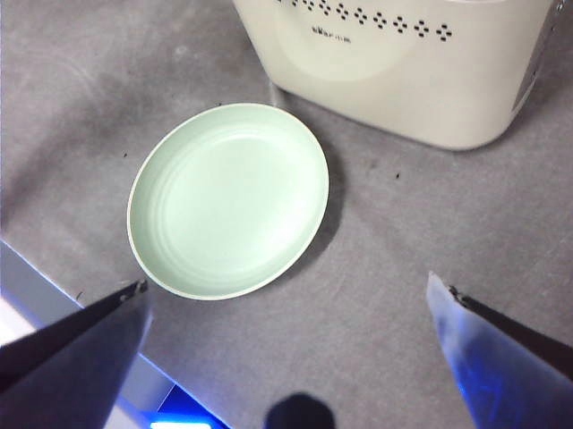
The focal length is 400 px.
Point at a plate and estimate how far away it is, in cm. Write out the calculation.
Pixel: (229, 194)
Edges: (146, 271), (309, 131)
Span in the image = √((309 - 146)² + (271 - 131)²) = 215 px
True span ≈ 19.5 cm
Depth = focal length × true span / span in the image = 400 × 19.5 / 215 = 36.3 cm
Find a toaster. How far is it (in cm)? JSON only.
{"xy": [434, 71], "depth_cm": 26.9}
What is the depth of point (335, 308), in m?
0.34
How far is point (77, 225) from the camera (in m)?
0.44
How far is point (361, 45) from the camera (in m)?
0.28
